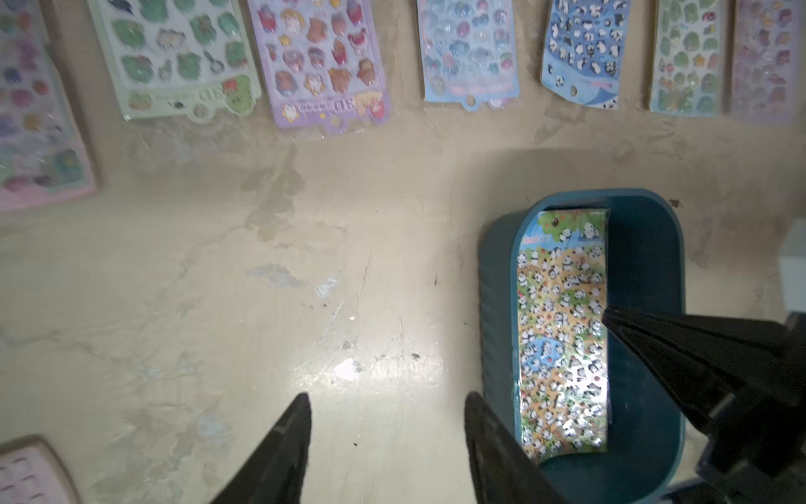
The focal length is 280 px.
**Question:** What's the range from the camera to the panda sheet near column 561, row 280? Answer in mm. Digits only.
**Answer:** 274

**Question:** I'm aiming for the panda sheet near column 561, row 280: left or right from here?
**Answer:** right

